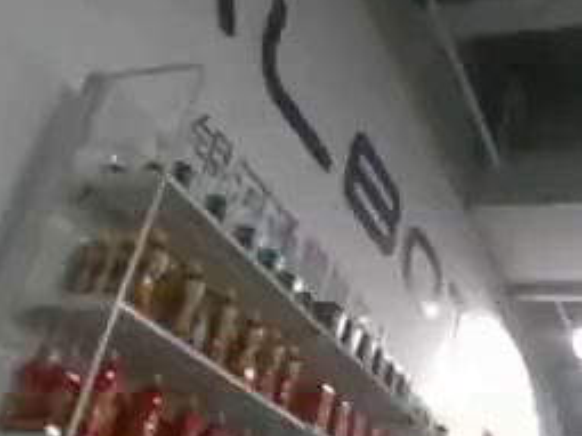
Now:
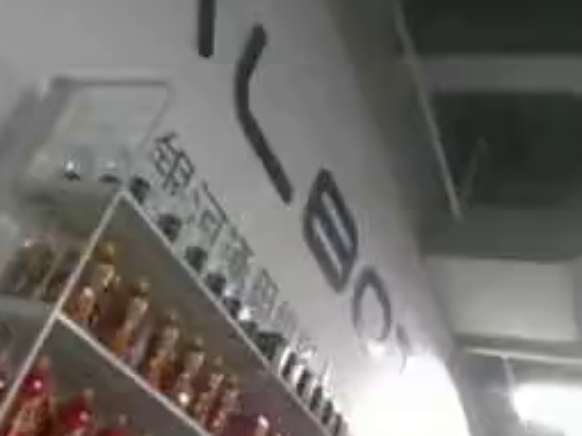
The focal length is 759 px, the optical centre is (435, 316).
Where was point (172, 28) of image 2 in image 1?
[193, 11]
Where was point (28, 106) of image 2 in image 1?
[64, 103]
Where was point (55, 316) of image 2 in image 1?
[119, 307]
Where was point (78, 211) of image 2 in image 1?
[127, 202]
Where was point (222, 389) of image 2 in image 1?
[285, 361]
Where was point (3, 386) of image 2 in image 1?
[79, 380]
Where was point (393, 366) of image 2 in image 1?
[448, 321]
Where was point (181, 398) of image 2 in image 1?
[247, 374]
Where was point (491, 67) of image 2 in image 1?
[516, 6]
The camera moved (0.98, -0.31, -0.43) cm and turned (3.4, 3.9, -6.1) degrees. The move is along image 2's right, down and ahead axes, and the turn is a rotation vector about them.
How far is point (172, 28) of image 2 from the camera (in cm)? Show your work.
In image 1: (193, 11)
Lens distortion: small
Corrected for the turn = (193, 11) rotated by (-3.4, -3.9, 6.1) degrees = (173, 29)
Shift in x = 173 − 172 = 1 px, too small to triangulate
Depth by eye ≈ 239.2 cm
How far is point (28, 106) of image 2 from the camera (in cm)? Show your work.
In image 1: (64, 103)
Lens distortion: small
Corrected for the turn = (64, 103) rotated by (-3.4, -3.9, 6.1) degrees = (28, 103)
Shift in y = 103 − 106 = -3 px, too small to triangulate
Depth by eye ≈ 188.6 cm
